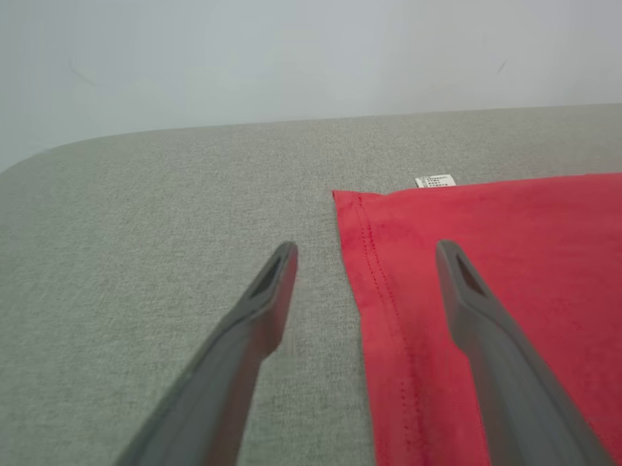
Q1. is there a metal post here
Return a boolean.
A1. False

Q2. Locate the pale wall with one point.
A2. 335,40

